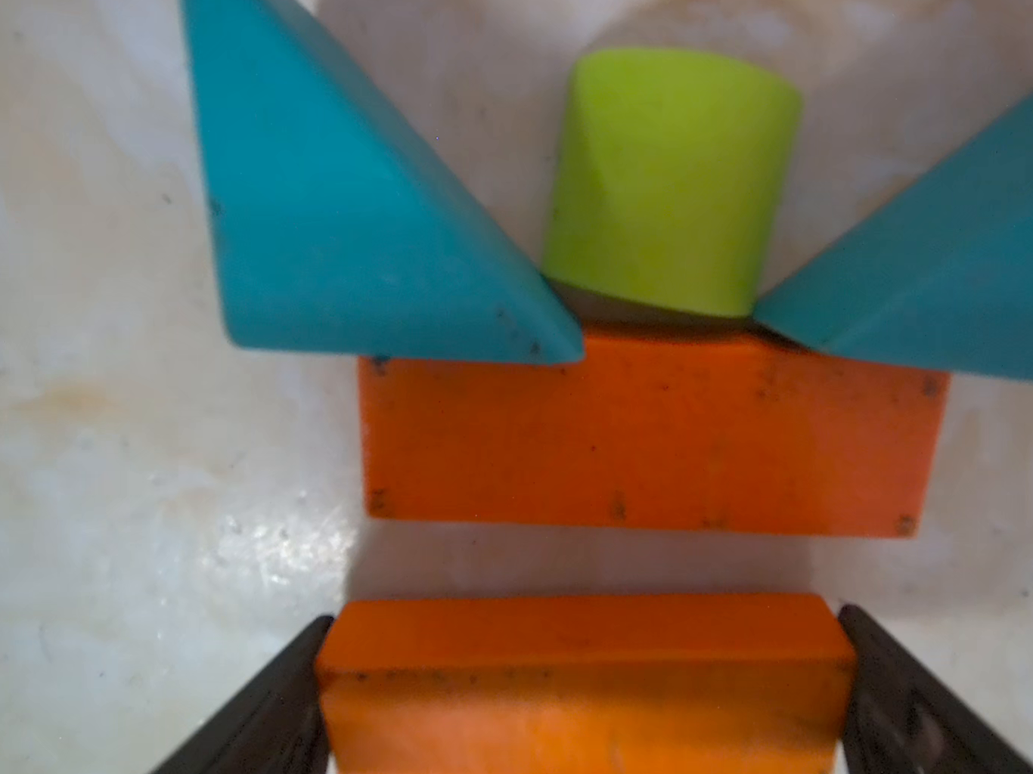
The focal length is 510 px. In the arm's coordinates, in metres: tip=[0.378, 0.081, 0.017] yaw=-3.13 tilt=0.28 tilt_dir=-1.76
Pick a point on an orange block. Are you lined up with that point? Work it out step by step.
Orange block: at (578, 698)
Where the gripper would land: (568, 654)
Gap right in the image ≈ 0.001 m
Gap up in the image ≈ 0.001 m
Image right, in the arm's axes = (cos(yaw), sin(yaw)) = (cos(-3.13), sin(-3.13)) = (-1.000, -0.012)
Image up, in the arm's axes = (-sin(yaw), cos(yaw)) = (0.012, -1.000)
Move = gap right × image right + gap up × image up = 0.001 × (-1.000, -0.012) + 0.001 × (0.012, -1.000) = (-0.001, -0.001) m
Target = tip + move = (0.378, 0.081) + (-0.001, -0.001) = (0.377, 0.080) m
Length of the move = √((-0.001)² + (-0.001)²) = 0.001 m
Lined up (within 0.02 m)? 0.001 < 0.02, so yes
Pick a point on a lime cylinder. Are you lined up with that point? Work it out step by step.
Lime cylinder: at (666, 180)
Where the gripper would land: (568, 654)
Gap right in the image ≈ 0.012 m
Gap up in the image ≈ 0.078 m
Image right, in the arm's axes = (cos(yaw), sin(yaw)) = (cos(-3.13), sin(-3.13)) = (-1.000, -0.012)
Image up, in the arm's axes = (-sin(yaw), cos(yaw)) = (0.012, -1.000)
Move = gap right × image right + gap up × image up = 0.012 × (-1.000, -0.012) + 0.078 × (0.012, -1.000) = (-0.011, -0.078) m
Target = tip + move = (0.378, 0.081) + (-0.011, -0.078) = (0.367, 0.003) m
Length of the move = √((-0.011)² + (-0.078)²) = 0.079 m
Lined up (within 0.02 m)? 0.079 ≥ 0.02, so no
